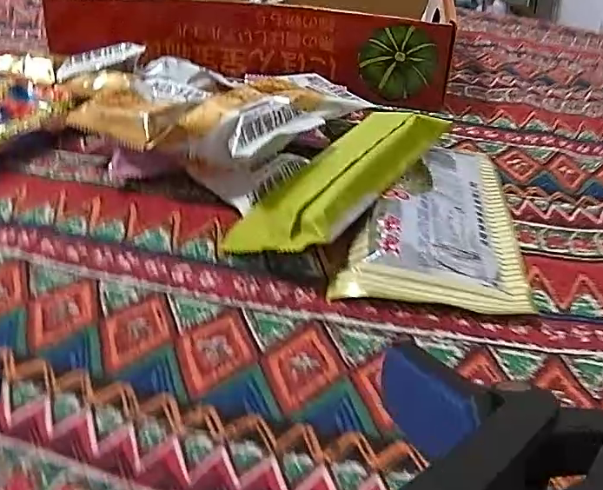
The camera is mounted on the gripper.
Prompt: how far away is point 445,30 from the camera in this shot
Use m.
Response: 0.427 m

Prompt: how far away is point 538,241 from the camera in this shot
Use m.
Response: 0.334 m

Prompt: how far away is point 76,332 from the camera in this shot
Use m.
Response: 0.255 m

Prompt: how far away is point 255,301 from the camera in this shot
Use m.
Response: 0.281 m

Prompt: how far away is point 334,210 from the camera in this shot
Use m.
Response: 0.301 m

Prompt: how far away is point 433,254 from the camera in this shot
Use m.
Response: 0.305 m

